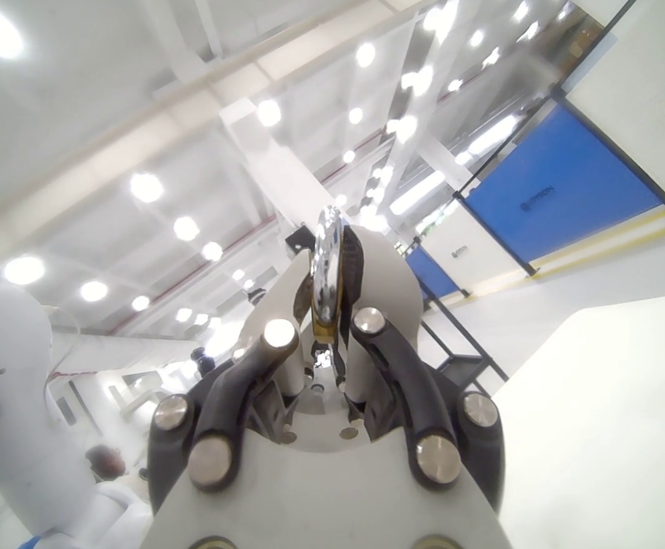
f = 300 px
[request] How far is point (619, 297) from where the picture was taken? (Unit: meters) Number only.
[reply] 1.7
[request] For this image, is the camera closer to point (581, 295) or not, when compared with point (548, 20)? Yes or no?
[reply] yes
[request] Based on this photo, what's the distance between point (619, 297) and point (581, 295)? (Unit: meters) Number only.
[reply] 0.4
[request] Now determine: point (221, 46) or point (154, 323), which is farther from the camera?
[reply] point (154, 323)
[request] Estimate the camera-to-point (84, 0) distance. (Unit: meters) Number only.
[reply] 2.4
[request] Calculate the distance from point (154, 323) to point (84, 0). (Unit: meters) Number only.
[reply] 5.8
